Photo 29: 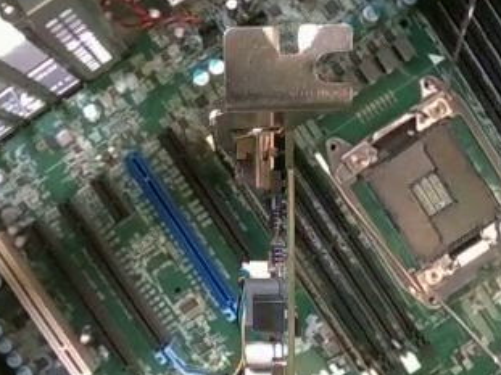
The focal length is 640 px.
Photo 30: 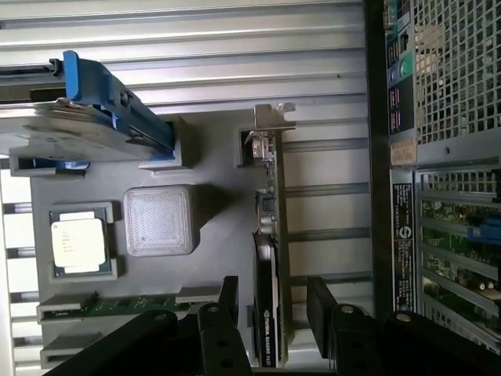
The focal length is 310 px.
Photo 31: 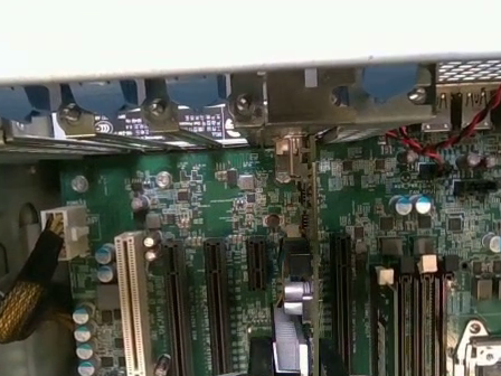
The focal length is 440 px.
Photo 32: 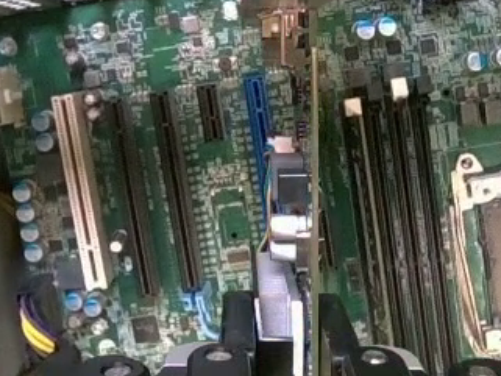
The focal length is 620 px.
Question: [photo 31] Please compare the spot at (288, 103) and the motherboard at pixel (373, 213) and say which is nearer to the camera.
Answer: The spot at (288, 103).

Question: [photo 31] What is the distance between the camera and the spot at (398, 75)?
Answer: 94 millimetres.

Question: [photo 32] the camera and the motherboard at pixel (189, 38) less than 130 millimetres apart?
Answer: No.

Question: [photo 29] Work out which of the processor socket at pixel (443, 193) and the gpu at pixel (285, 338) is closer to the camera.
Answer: The gpu.

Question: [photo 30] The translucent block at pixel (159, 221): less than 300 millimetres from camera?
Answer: Yes.

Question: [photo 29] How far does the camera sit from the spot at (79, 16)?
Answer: 242 millimetres.

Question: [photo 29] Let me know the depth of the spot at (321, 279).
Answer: 318 millimetres.

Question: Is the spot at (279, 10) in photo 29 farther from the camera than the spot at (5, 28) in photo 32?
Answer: Yes.

